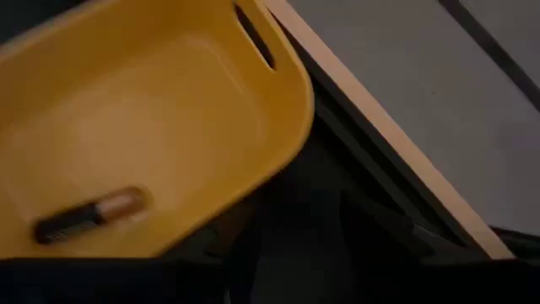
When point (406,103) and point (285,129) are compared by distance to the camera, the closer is point (285,129).
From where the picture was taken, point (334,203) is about 15.7 cm away.
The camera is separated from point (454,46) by 99.3 cm.
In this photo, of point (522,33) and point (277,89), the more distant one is point (522,33).
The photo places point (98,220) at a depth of 13.7 cm.
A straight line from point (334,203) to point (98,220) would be 12.5 cm long.
